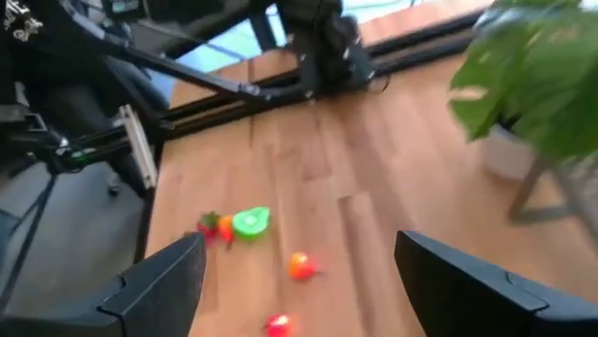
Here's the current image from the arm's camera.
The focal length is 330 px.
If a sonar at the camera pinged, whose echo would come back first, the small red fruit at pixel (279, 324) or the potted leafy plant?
The potted leafy plant.
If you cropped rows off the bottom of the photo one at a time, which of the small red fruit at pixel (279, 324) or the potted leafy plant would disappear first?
The small red fruit.
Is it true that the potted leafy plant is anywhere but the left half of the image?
Yes.
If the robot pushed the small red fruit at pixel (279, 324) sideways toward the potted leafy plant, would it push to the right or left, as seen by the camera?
Right.
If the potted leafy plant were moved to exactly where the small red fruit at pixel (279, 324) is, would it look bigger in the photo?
No.
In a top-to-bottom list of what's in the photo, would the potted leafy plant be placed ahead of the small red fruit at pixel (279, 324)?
Yes.
